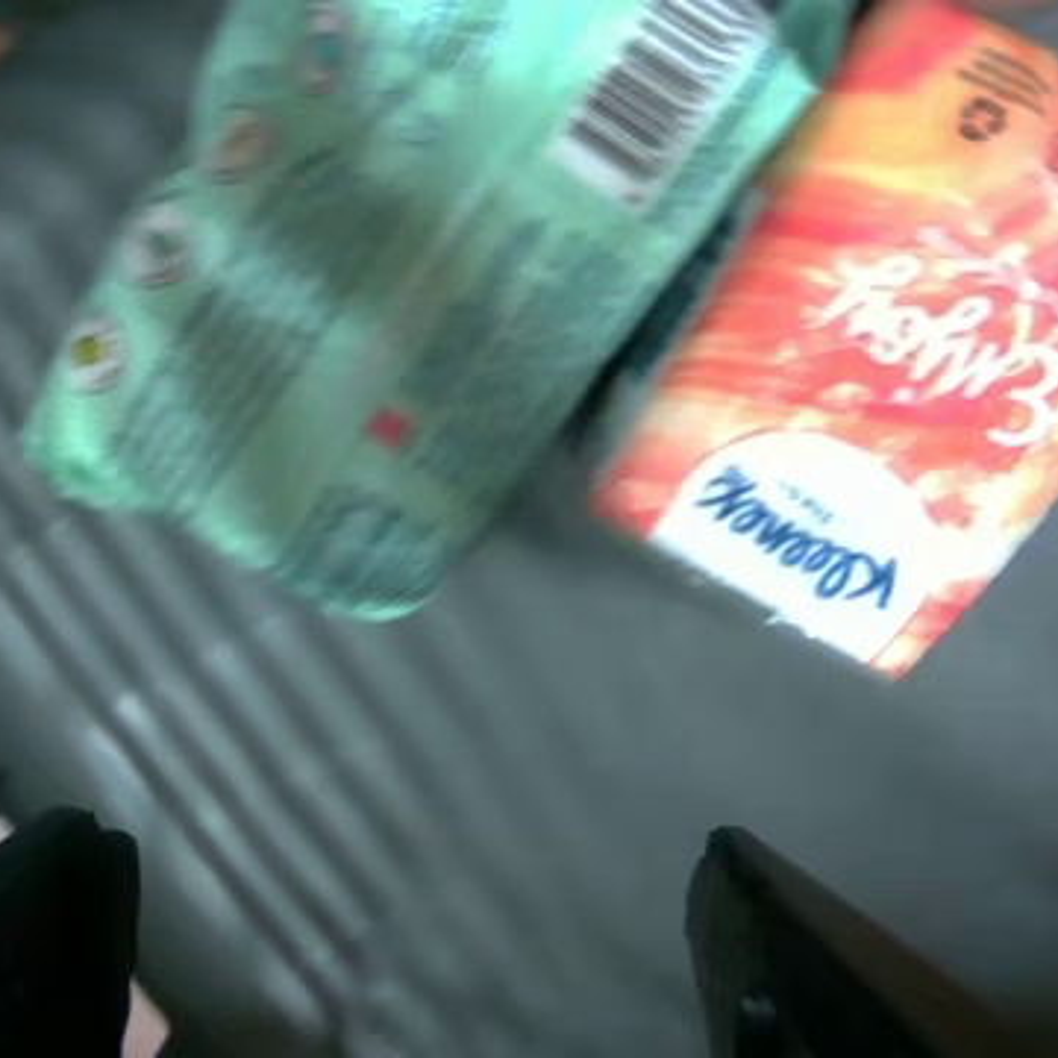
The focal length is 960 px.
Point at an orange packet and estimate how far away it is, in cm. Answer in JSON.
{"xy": [1009, 236], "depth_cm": 11.5}
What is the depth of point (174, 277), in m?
0.140
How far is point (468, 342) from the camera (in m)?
0.134
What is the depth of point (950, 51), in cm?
11.4
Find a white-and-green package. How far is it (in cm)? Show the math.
Location: (474, 160)
Endpoints: (192, 138), (612, 350)
Size in pixels = √((612 - 192)² + (350 - 138)²) = 470 px
True size ≈ 6.8 cm
Depth = focal length × true size / size in pixels = 960 × 6.8 / 470 = 13.9 cm
